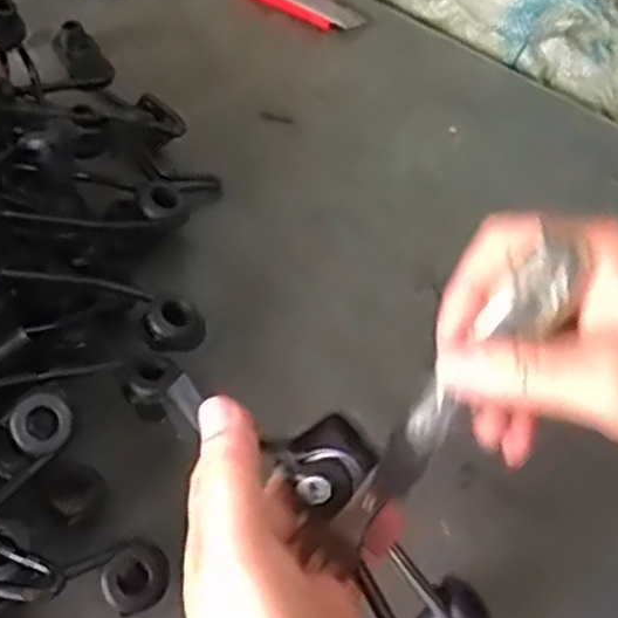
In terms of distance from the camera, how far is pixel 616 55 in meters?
0.702

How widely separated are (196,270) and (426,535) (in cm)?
24.1

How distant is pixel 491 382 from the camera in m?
0.303

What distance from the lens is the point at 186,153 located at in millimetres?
656

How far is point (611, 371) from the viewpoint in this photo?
0.949ft

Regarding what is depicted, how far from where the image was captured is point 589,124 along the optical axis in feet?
2.170

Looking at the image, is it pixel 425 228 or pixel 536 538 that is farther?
pixel 425 228

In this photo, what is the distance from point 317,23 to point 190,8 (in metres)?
0.121

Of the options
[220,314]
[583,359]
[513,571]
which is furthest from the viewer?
[220,314]

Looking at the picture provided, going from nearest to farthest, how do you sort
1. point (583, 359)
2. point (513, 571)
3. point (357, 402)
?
point (583, 359) < point (513, 571) < point (357, 402)

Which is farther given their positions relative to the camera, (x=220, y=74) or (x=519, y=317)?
(x=220, y=74)

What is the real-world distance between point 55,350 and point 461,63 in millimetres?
417

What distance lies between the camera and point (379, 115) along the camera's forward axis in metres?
0.673

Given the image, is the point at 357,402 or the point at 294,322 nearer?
the point at 357,402

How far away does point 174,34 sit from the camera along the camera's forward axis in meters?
0.719

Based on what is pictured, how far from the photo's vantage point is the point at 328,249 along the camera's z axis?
1.953 feet

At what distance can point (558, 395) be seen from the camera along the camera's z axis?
0.964 feet

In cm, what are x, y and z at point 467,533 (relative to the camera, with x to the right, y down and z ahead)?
(8.6, 12.2, 45.7)

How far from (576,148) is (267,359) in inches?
12.13

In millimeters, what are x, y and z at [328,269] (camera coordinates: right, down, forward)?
(13, -28, 584)

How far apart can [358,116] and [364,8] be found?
0.147m

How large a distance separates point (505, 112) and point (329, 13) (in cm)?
19.2

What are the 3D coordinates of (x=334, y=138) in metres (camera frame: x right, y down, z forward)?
(0.020, -0.136, 0.662)
